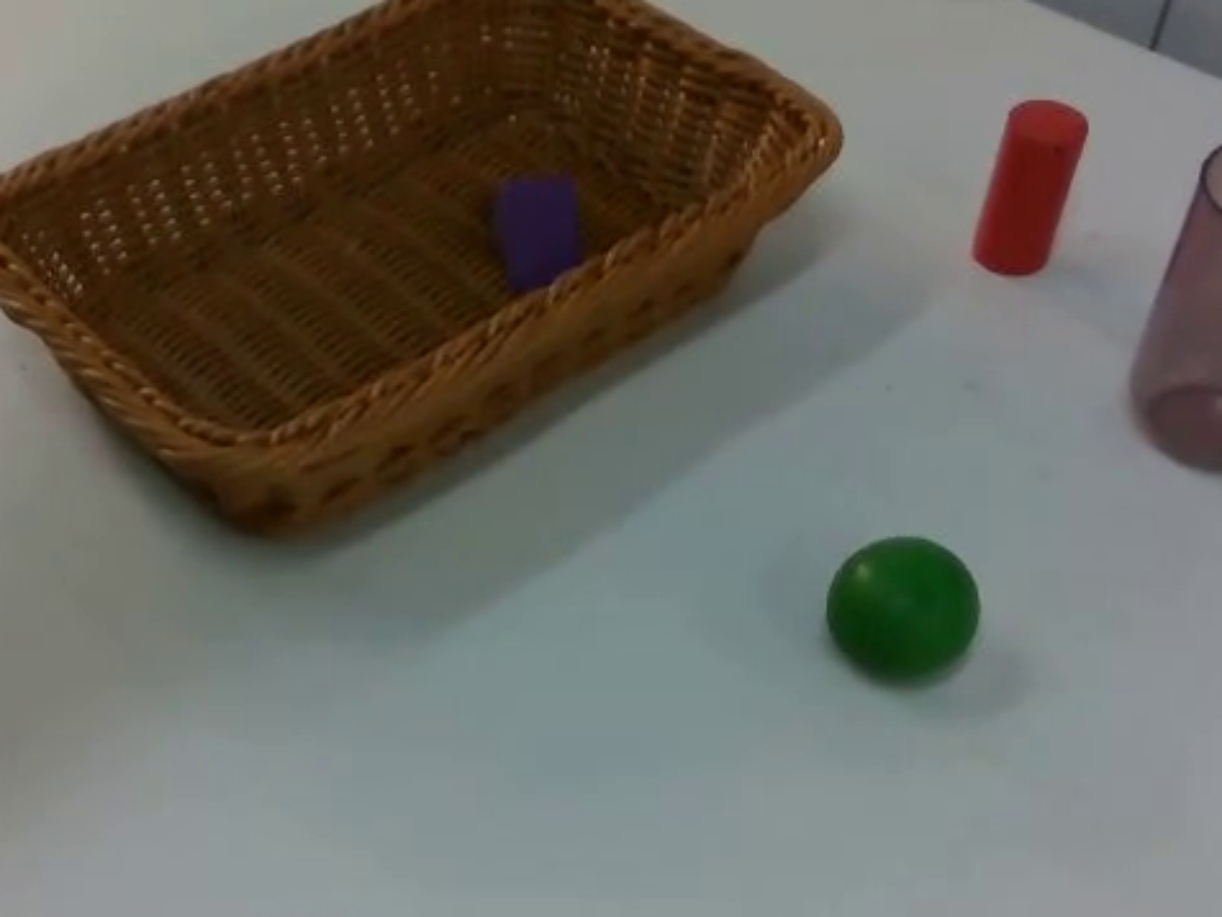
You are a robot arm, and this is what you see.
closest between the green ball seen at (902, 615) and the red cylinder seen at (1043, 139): The green ball.
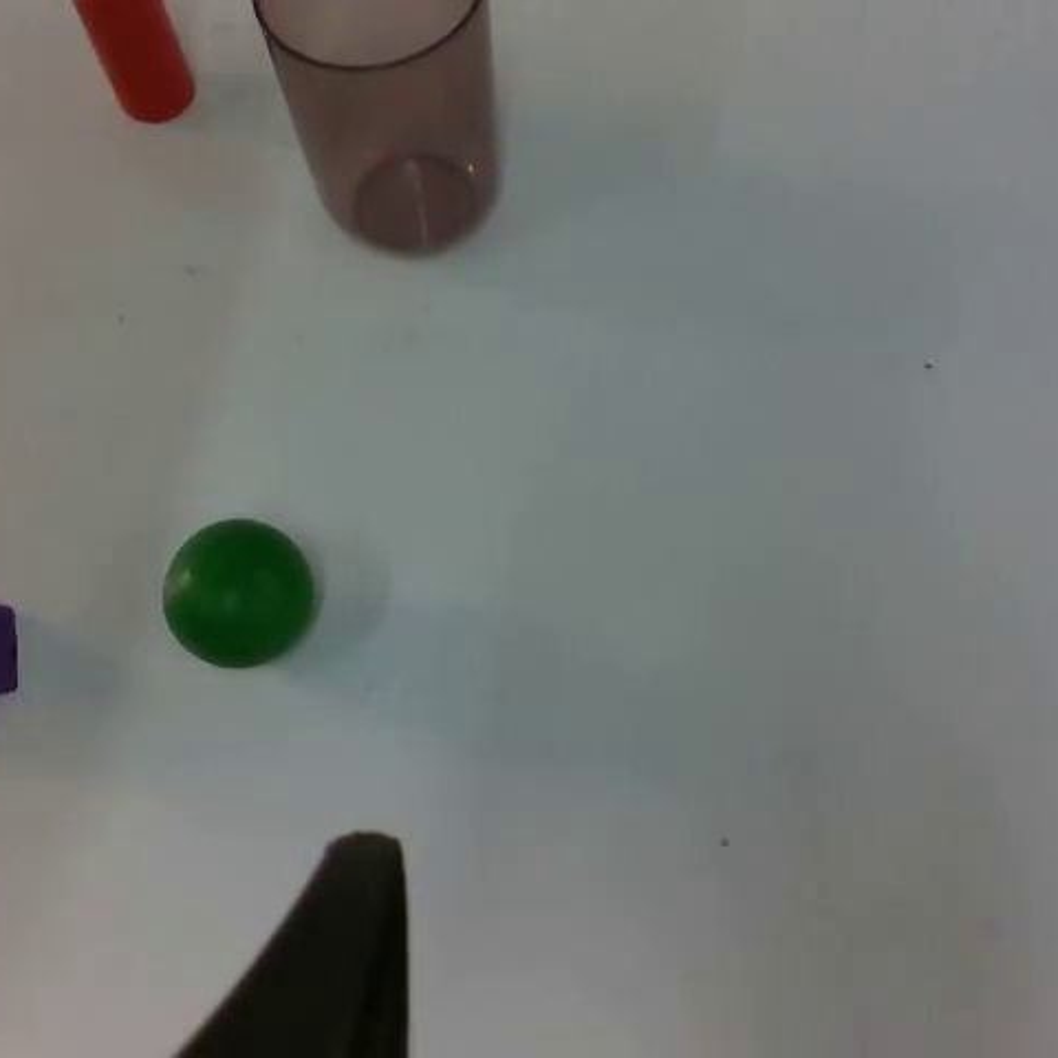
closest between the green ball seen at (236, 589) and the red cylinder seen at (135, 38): The green ball.
